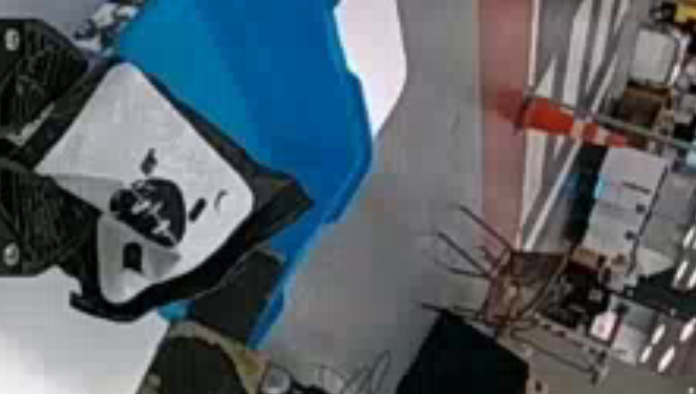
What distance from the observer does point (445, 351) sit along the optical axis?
14.947 feet

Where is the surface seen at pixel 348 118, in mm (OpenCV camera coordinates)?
(-1, -67, 576)

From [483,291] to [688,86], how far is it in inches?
185.83

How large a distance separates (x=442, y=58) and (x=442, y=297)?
83.55 inches

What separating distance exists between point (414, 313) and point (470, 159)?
1.013 m

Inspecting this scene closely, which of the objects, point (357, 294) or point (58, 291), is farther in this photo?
point (357, 294)

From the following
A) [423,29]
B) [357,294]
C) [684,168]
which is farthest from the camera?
[684,168]

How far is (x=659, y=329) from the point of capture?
24.505 ft

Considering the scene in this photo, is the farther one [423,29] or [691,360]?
[691,360]

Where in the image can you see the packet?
(155, 197)

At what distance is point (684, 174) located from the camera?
7.939 metres

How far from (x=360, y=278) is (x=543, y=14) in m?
2.296

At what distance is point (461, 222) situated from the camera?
4.484 m

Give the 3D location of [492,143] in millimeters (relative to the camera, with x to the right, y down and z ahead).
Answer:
(933, -355, 4479)

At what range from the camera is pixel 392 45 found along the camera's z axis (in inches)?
30.03

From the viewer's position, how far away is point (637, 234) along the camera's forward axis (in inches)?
292.68

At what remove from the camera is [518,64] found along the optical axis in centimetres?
431.0

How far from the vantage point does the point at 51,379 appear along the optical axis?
1.549 feet
